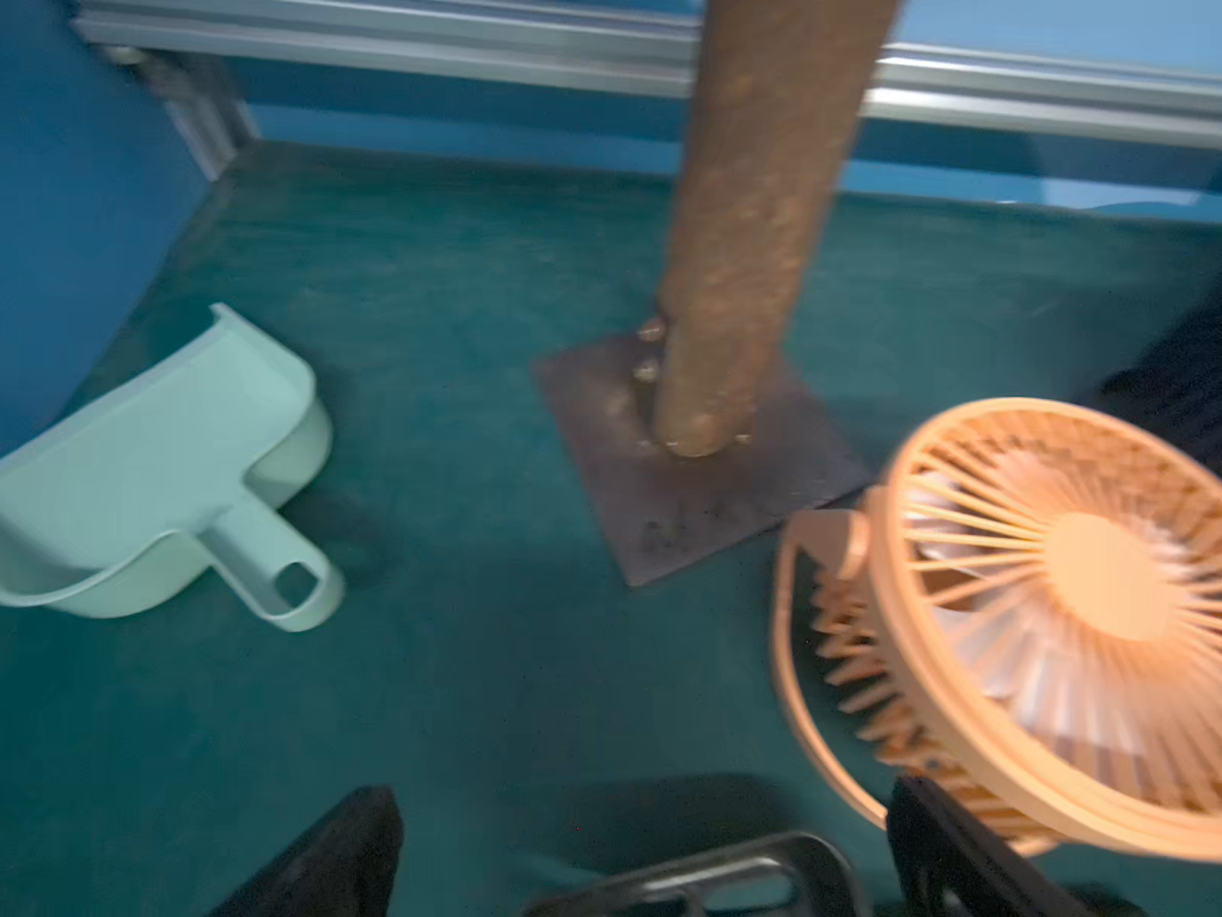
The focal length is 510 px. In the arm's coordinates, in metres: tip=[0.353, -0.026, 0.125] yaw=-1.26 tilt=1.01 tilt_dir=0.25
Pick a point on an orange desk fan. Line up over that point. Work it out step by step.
Orange desk fan: at (1084, 644)
Spot straight below the gripper: (618, 797)
Offset right in the image ~ 0.132 m
Offset up in the image ~ 0.033 m
Image right, in the arm's axes = (cos(yaw), sin(yaw)) = (cos(-1.26), sin(-1.26)) = (0.306, -0.952)
Image up, in the arm's axes = (-sin(yaw), cos(yaw)) = (0.952, 0.306)
Move = offset right * image right + offset up * image up = 0.132 * (0.306, -0.952) + 0.033 * (0.952, 0.306) = (0.072, -0.116) m
New position = tip + move = (0.353, -0.026) + (0.072, -0.116) = (0.425, -0.142) m
Length of the move = sqrt(0.072**2 + (-0.116)**2) = 0.137 m
Already lined up (within 0.02 m)? 0.137 >= 0.02, so no
